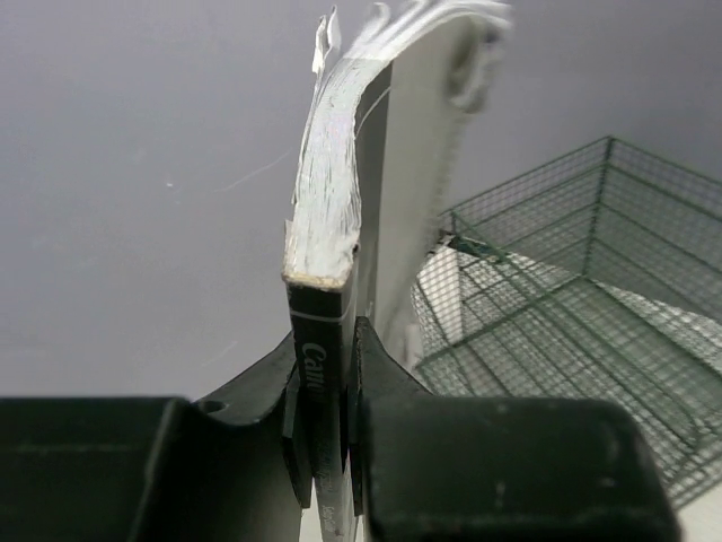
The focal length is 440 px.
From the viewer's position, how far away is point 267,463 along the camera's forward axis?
2.50 inches

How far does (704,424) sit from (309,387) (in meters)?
0.592

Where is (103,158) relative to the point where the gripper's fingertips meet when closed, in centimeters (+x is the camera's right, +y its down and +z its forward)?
(-22.3, -12.4, 25.3)

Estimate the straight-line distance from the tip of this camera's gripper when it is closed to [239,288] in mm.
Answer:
441

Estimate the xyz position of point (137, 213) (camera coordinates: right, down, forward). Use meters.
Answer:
(-0.216, -0.061, 0.441)

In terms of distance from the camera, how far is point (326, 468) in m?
0.116

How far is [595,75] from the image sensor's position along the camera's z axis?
1.658ft

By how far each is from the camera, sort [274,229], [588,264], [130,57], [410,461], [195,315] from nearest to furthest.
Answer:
[410,461] → [130,57] → [195,315] → [274,229] → [588,264]

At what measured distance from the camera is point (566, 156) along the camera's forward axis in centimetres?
58.7

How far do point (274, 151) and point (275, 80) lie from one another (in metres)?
0.080

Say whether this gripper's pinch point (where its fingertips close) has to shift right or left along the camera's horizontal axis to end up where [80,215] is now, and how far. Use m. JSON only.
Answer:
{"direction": "left", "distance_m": 0.246}

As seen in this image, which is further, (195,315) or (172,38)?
(195,315)

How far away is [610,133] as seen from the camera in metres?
0.536

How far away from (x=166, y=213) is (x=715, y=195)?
0.606 m

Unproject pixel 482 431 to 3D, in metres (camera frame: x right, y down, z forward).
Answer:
(0.010, 0.012, 0.033)

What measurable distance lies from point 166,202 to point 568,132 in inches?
19.63

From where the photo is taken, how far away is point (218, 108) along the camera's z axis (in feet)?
1.523

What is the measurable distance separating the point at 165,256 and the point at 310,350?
17.42 inches

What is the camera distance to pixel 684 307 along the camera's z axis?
59.9 cm

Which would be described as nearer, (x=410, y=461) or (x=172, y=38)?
(x=410, y=461)

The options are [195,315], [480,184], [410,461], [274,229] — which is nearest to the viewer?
[410,461]

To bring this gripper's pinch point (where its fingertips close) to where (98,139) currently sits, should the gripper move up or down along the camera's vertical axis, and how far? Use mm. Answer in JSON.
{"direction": "up", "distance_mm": 139}

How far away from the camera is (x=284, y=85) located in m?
0.513

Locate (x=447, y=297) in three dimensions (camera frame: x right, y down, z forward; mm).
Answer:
(154, 36, 723)

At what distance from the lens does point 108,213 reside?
16.60 inches

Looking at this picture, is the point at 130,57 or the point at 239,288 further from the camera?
the point at 239,288

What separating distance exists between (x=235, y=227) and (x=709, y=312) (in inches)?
24.54
